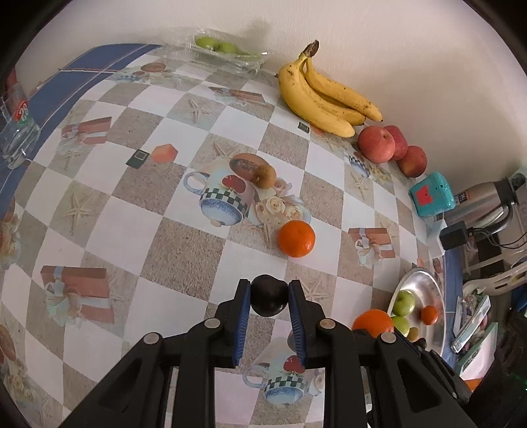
> Let's figure out how wide the small brown kiwi is.
A) 2.6 centimetres
B) 4.9 centimetres
A)
> Distance from camera: which is greater, the small dark fruit or the small brown kiwi?
A) the small dark fruit
B) the small brown kiwi
B)
> If you measured from the camera, would the teal box or the steel bowl be closer?
A) the steel bowl
B) the teal box
A)
